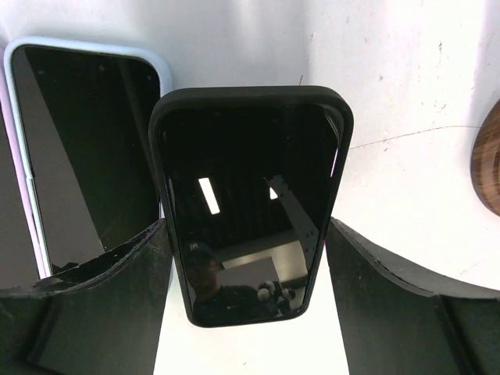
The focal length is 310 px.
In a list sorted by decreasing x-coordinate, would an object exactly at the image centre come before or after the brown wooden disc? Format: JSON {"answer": "after"}
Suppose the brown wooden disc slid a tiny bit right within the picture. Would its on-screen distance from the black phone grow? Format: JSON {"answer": "yes"}
